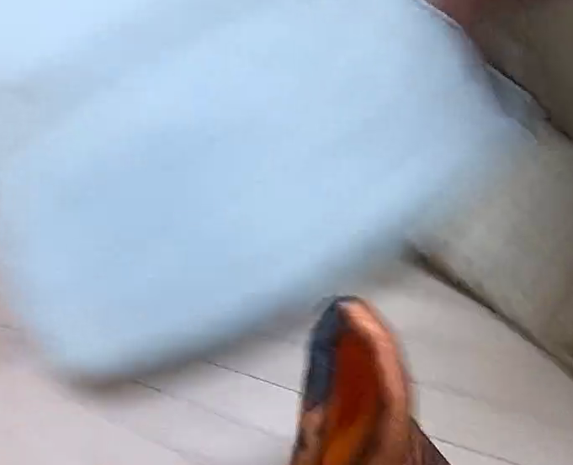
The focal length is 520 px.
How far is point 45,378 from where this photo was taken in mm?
421

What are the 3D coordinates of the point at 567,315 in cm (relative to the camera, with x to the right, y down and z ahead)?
(19.7, 5.0, 32.2)

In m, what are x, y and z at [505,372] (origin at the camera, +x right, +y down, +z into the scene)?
(0.154, 0.093, 0.331)

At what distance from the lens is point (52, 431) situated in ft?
1.236

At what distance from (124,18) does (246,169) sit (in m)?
0.151

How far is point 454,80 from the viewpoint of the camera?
39.7 cm

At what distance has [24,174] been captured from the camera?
34.8 cm

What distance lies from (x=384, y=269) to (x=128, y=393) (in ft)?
0.765

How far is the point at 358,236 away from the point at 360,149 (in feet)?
0.211

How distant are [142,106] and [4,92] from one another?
11.4cm

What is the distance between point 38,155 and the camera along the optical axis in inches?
13.65

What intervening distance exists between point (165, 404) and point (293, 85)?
0.257 meters

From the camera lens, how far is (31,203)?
13.79 inches

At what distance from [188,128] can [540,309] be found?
0.279 m

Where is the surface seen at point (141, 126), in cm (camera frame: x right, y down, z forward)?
(-10.0, -7.7, 35.0)

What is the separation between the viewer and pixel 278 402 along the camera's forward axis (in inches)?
14.00

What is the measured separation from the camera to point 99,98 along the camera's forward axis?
1.138ft

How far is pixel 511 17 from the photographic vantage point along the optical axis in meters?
0.393
